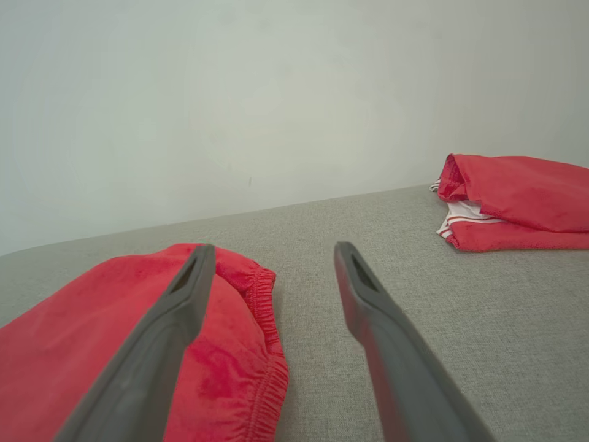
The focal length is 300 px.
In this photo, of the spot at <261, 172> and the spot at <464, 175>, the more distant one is the spot at <261, 172>.
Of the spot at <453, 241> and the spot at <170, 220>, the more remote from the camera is the spot at <170, 220>.
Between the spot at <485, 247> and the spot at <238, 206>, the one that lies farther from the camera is the spot at <238, 206>.
